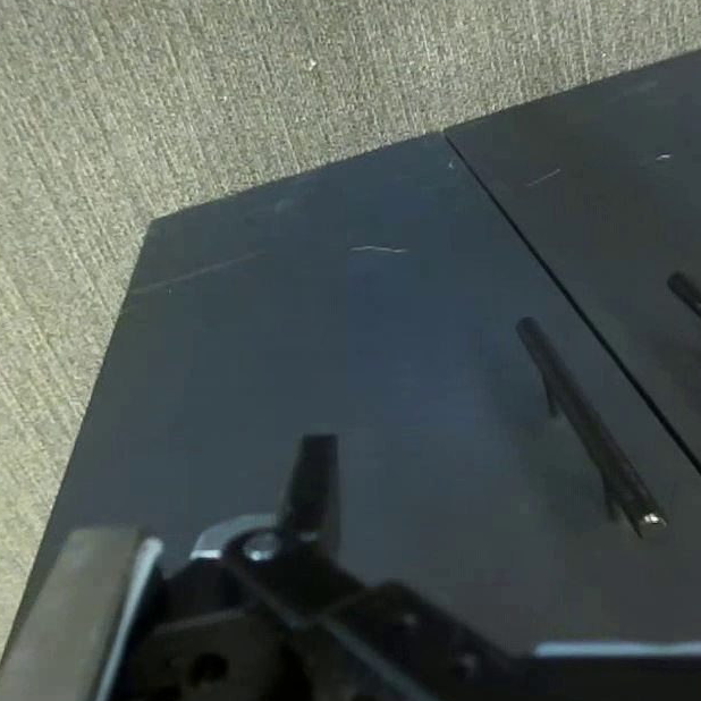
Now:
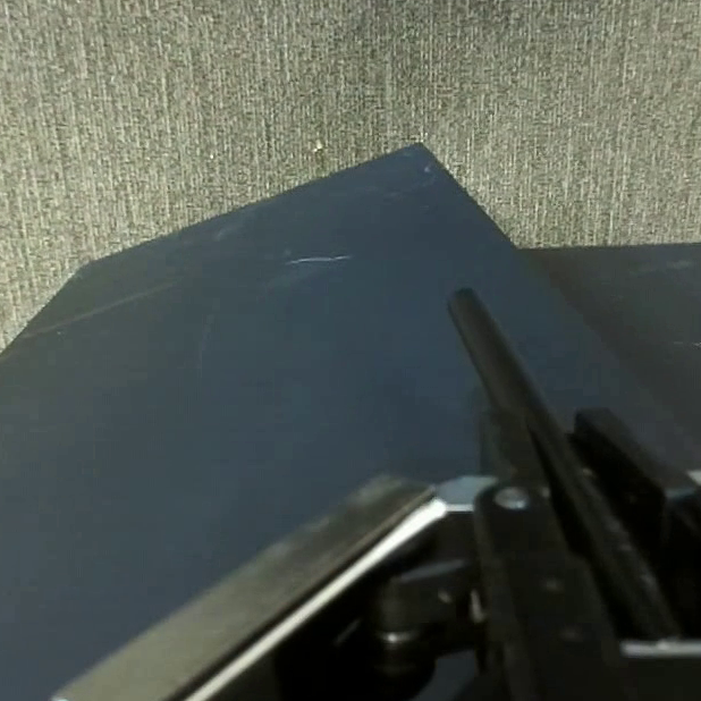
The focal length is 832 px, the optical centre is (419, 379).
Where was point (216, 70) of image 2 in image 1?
[208, 22]
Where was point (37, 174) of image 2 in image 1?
[88, 152]
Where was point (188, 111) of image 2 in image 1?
[195, 64]
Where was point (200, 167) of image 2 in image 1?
[218, 110]
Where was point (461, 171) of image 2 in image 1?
[441, 55]
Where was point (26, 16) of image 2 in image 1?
[40, 20]
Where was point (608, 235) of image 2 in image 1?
[585, 72]
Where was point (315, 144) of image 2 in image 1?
[309, 62]
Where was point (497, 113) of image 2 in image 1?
out of view
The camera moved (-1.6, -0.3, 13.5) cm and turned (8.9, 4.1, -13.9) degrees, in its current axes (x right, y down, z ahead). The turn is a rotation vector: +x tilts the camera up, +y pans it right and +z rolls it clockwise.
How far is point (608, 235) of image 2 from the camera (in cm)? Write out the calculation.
Same point in image 1: (585, 72)
Lens distortion: small
Without the rotation = (585, 72) rotated by (-8.9, -4.1, 13.9) degrees = (569, 252)
Disparity in x = 569 − 608 = -39 px
Pixels from centre = 569 − 419 = 150 px
Depth = (focal length × move right − pixels from centre × move ahead) ÷ disparity = (832 × (-1.6) − 150 × 13.5) ÷ (-39) = (-1331.2 − 2025) ÷ (-39) = -3356.2 ÷ (-39) = 86.1 cm
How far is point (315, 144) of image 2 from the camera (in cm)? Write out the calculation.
Same point in image 1: (309, 62)
Lens distortion: small
Without the rotation = (309, 62) rotated by (-8.9, -4.1, 13.9) degrees = (316, 176)
Disparity in y = 176 − 144 = 32 px
Pixels from centre = 176 − 379 = -203 px
Depth = (focal length × move down − pixels from centre × move ahead) ÷ disparity = (832 × (-0.3) − (-203) × 13.5) ÷ 32 = (-249.6 − (-2740.5)) ÷ 32 = 2490.9 ÷ 32 = 77.8 cm
